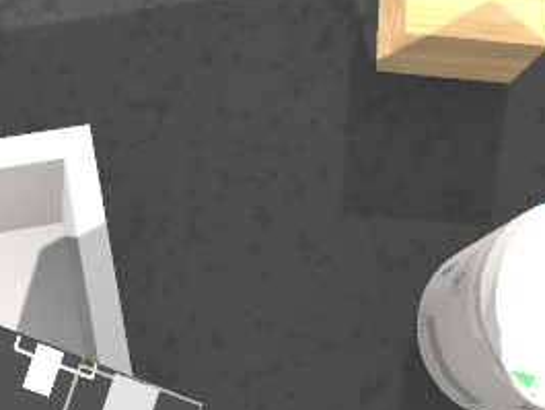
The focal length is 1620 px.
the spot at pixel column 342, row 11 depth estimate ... 63.4 cm
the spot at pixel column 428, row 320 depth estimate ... 59.1 cm
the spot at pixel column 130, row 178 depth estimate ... 61.1 cm
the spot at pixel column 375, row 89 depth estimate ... 63.0 cm
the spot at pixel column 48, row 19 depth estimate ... 61.8 cm
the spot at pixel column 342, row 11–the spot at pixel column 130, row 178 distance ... 10.7 cm
